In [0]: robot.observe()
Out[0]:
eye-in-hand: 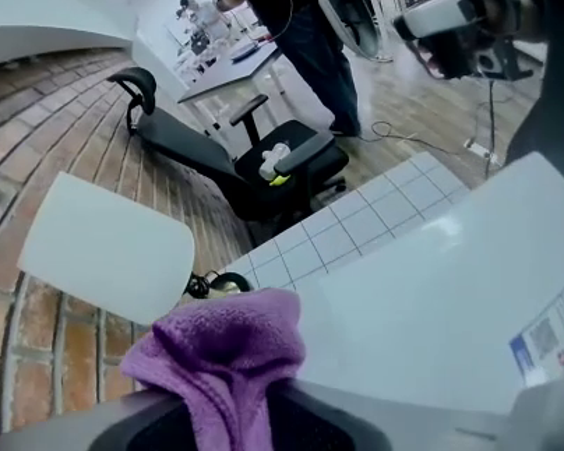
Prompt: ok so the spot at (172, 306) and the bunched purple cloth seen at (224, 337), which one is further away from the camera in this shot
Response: That would be the spot at (172, 306).

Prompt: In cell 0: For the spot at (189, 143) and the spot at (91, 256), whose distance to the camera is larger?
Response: The spot at (189, 143) is further.

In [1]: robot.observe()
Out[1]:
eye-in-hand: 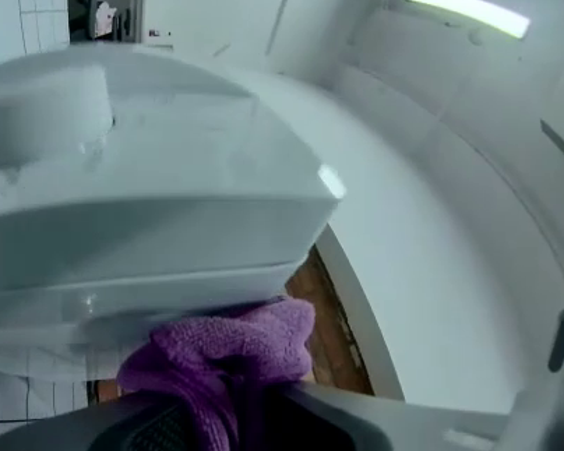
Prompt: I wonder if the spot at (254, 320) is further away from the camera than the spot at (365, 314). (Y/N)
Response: N

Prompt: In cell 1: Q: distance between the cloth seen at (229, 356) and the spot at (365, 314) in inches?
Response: Estimated: 21.5 inches.

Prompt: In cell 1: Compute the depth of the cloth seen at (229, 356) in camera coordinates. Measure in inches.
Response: Approximately 2.8 inches.

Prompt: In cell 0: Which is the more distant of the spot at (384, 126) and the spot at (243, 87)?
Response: I'd go with the spot at (384, 126).

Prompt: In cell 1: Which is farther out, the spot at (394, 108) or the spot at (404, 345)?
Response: Probably the spot at (394, 108).

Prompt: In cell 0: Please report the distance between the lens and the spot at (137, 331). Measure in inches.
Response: Roughly 10.0 inches from the viewpoint.

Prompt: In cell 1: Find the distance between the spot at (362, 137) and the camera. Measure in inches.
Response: Close to 67.2 inches.

